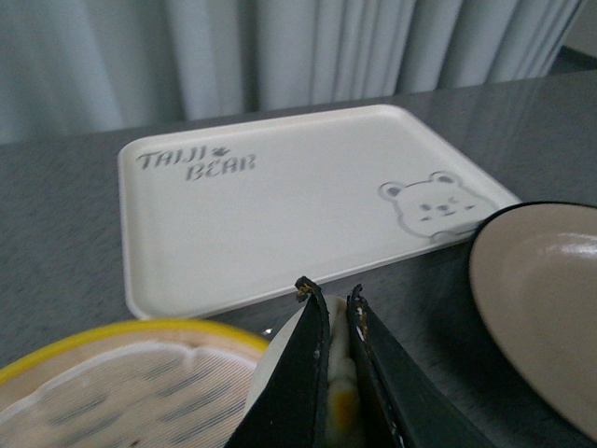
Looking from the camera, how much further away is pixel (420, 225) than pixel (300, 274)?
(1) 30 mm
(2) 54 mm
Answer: (2)
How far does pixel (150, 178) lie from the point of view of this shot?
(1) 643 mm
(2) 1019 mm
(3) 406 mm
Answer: (3)
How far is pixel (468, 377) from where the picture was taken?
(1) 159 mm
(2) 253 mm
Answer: (2)
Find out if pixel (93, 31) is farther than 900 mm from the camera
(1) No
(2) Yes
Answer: (1)
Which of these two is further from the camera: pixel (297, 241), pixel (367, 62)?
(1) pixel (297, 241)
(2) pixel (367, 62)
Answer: (2)
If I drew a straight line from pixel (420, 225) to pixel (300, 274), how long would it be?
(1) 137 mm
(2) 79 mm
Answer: (1)
